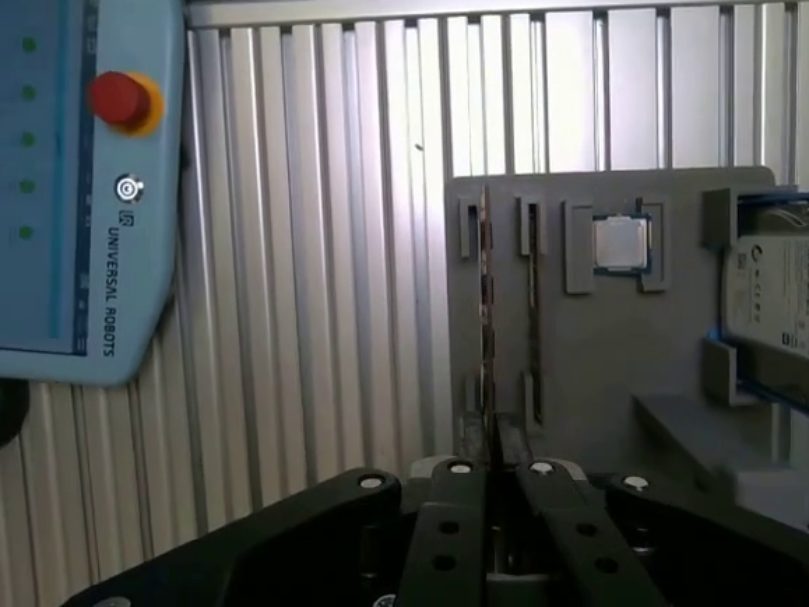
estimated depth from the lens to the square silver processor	34.2 centimetres
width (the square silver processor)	3.4 centimetres
